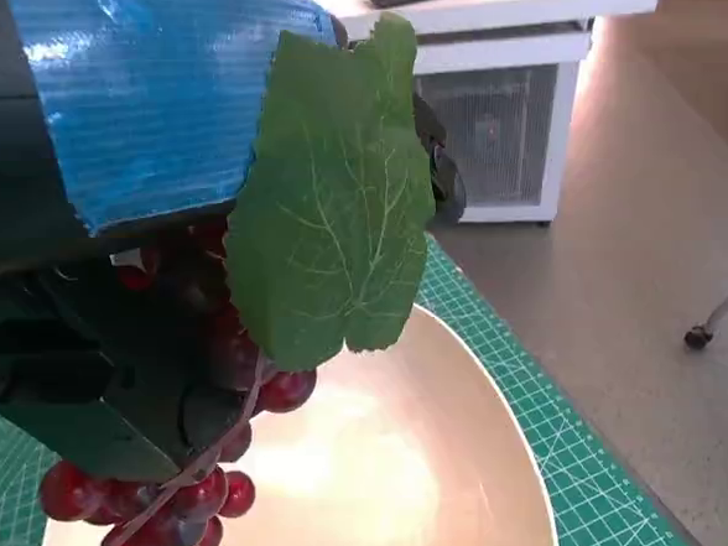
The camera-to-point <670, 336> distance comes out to 1.4 metres.
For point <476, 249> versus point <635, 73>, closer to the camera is point <476, 249>.
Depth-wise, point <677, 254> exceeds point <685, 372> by 0.3 metres.
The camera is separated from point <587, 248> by 1.7 metres.
